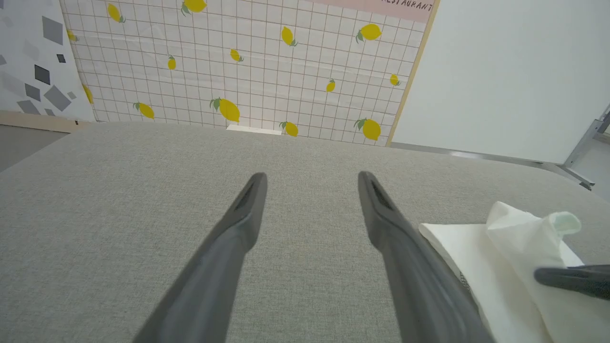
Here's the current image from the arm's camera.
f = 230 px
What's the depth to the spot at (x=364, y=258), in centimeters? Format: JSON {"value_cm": 23.8}
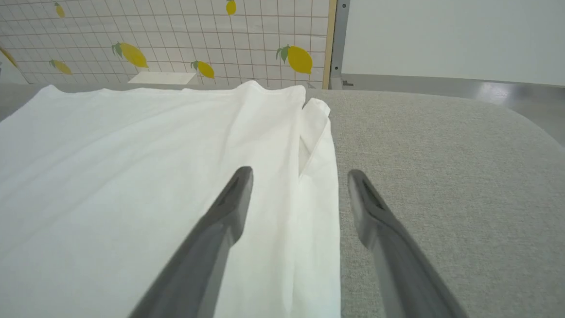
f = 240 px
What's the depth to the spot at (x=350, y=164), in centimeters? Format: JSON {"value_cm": 21.3}
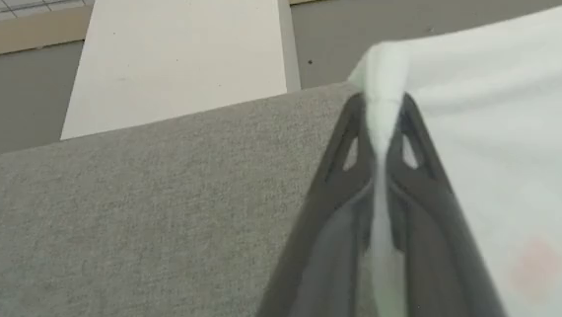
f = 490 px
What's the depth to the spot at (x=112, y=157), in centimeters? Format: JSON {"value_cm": 22.3}
